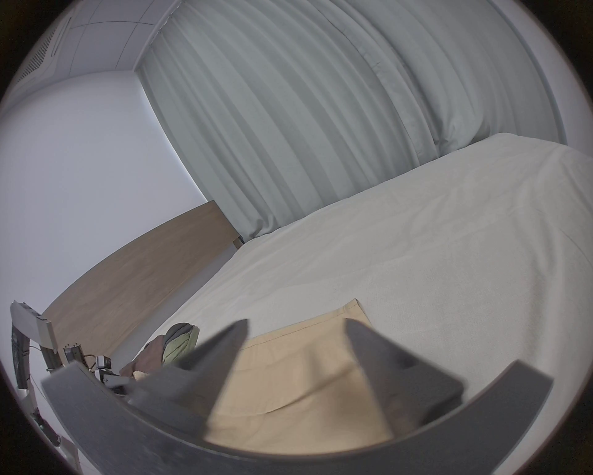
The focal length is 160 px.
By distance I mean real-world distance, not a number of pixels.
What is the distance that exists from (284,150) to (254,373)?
1030 millimetres

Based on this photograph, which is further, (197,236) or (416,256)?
(197,236)

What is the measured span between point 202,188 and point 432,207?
146.1cm

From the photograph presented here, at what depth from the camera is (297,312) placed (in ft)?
0.97

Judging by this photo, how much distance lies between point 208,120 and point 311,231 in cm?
112.0

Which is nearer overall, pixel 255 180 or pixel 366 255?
pixel 366 255

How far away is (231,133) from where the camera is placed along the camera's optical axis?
0.93 meters

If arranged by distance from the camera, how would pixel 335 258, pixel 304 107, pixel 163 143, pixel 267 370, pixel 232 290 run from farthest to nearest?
pixel 163 143 > pixel 304 107 > pixel 232 290 > pixel 335 258 > pixel 267 370

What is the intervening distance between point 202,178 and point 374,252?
1320mm

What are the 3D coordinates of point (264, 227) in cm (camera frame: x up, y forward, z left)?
(8.4, 124.1, 24.4)

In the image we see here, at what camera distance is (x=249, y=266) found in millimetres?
723

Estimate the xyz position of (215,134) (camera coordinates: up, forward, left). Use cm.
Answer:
(76.1, 97.5, 59.2)

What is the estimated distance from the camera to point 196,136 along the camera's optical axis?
38.62 inches

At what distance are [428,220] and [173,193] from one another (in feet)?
4.91

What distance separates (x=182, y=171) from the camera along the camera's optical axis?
1143 mm

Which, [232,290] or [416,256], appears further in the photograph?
[232,290]

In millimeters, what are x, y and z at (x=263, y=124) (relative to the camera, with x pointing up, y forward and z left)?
(697, 848, 201)

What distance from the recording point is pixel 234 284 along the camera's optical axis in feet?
2.03

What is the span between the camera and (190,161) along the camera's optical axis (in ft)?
3.53

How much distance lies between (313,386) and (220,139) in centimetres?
134.4

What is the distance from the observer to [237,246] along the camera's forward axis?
51.28 inches

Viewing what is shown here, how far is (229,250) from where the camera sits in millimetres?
1231

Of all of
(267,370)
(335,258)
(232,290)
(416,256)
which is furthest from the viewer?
(232,290)
